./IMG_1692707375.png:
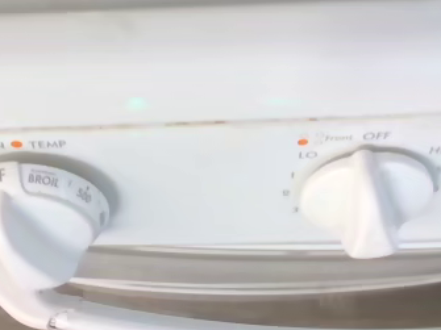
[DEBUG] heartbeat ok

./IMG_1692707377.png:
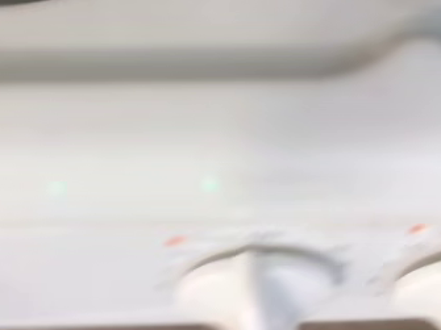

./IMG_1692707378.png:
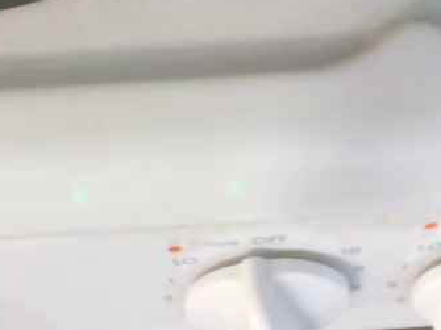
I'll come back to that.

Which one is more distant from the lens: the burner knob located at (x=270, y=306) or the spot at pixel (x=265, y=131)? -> The burner knob located at (x=270, y=306).
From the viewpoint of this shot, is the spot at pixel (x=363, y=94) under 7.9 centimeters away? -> No.
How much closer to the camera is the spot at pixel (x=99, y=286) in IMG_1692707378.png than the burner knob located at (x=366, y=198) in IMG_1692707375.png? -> 5.2 centimeters.
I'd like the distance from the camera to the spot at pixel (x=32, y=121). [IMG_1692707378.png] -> Around 18.6 centimeters.
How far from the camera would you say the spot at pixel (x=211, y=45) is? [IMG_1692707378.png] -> Around 20.0 centimeters.
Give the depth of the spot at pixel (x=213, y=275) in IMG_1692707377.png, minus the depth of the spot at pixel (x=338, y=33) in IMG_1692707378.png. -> 3.6 centimeters.
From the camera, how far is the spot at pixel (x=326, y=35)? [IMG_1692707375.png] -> Around 26.2 centimeters.
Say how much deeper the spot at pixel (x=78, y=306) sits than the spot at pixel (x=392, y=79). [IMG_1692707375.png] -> Around 12.4 centimeters.
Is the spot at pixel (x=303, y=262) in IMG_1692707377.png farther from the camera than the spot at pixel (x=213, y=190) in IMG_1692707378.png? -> Yes.
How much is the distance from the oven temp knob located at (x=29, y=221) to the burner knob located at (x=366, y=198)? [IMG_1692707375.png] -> Around 12.3 centimeters.
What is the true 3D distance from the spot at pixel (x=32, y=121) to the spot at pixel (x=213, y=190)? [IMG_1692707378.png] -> Around 4.8 centimeters.
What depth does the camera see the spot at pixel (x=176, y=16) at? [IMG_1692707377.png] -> Around 21.2 centimeters.
